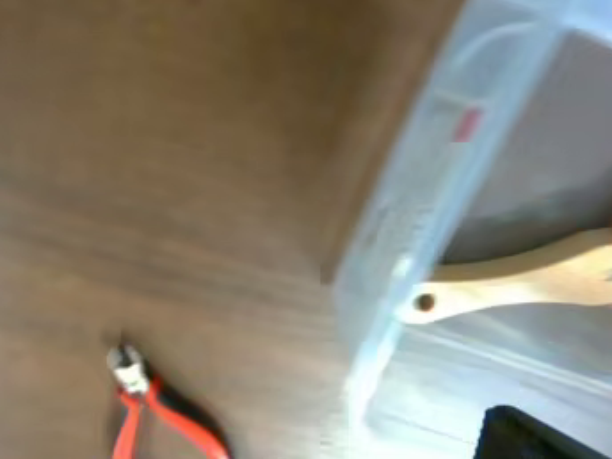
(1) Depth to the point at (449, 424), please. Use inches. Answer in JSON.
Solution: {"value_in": 13.6}
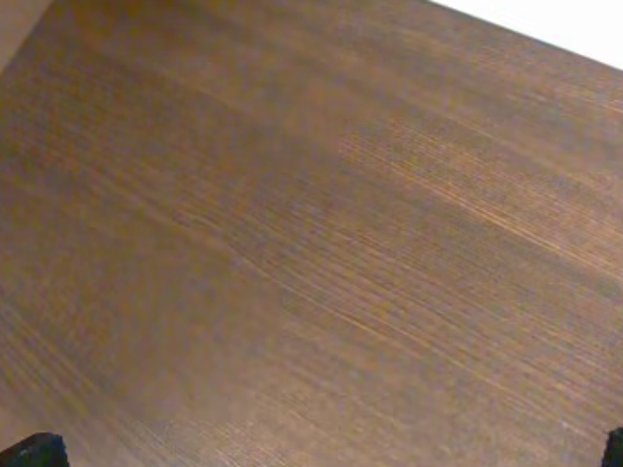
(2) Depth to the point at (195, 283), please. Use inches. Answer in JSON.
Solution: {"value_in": 16.2}
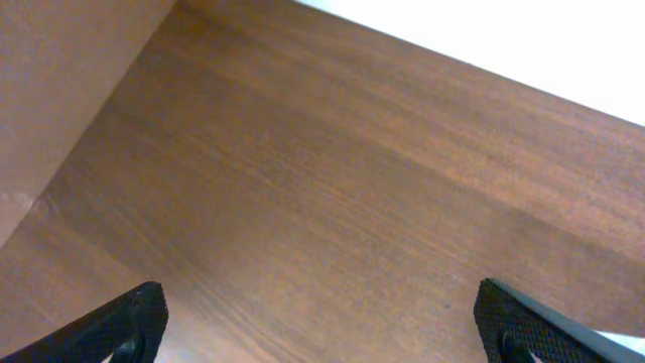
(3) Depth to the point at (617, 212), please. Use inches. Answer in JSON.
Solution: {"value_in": 13.6}
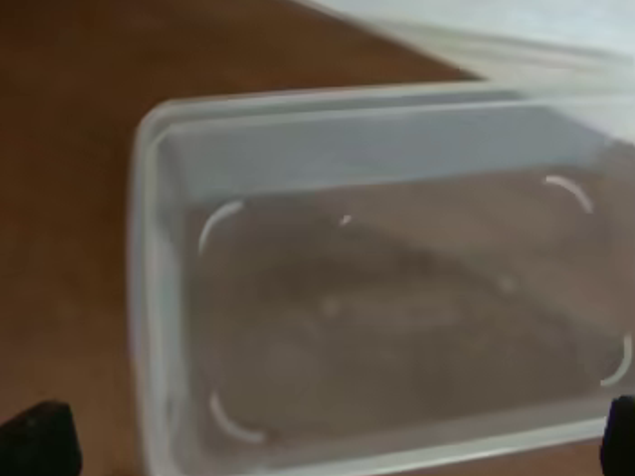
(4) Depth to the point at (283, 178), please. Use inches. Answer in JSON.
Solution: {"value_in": 15.5}
